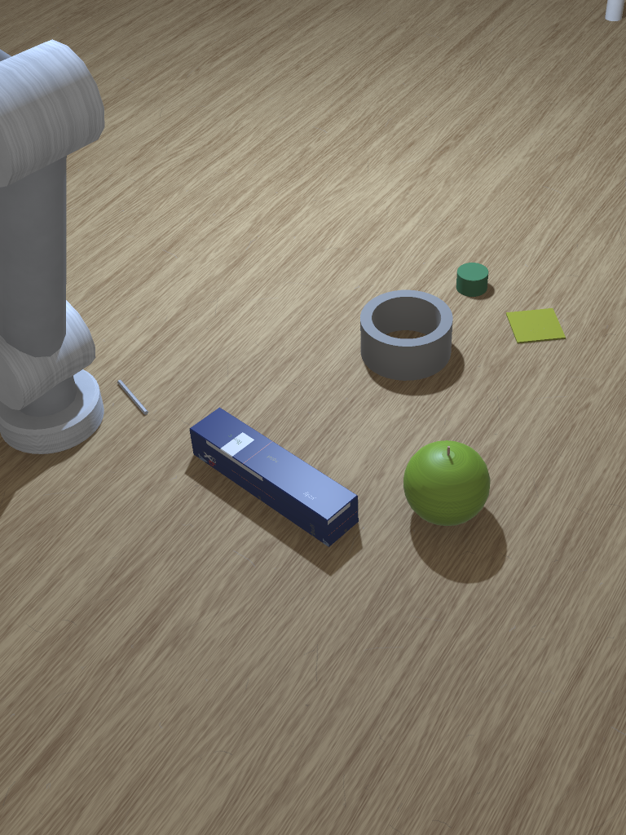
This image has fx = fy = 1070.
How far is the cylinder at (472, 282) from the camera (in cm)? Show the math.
Actual size: about 4.2 cm
Edges: (472, 262), (472, 296)
Size in pixels = 296 - 262 = 34 px
Depth = focal length * actual size / size in pixels = 1070 * 4.2 / 34 = 132.2 cm
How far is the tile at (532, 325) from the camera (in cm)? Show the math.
Actual size: about 5.7 cm
Edges: (511, 328), (559, 323)
Size in pixels = sqrt((559 - 511)^2 + (328 - 323)^2) = 48 px
Depth = focal length * actual size / size in pixels = 1070 * 5.7 / 48 = 127.1 cm
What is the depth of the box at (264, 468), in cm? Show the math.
Actual size: about 19.3 cm
Edges: (196, 423), (352, 527)
Size in pixels = sqrt((352 - 196)^2 + (527 - 423)^2) = 187 px
Depth = focal length * actual size / size in pixels = 1070 * 19.3 / 187 = 110.4 cm
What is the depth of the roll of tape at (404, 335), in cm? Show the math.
Actual size: about 9.8 cm
Edges: (360, 335), (451, 335)
Size in pixels = 451 - 360 = 91 px
Depth = focal length * actual size / size in pixels = 1070 * 9.8 / 91 = 115.2 cm
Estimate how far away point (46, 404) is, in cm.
109.3
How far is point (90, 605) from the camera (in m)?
0.966
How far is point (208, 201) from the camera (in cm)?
146.3
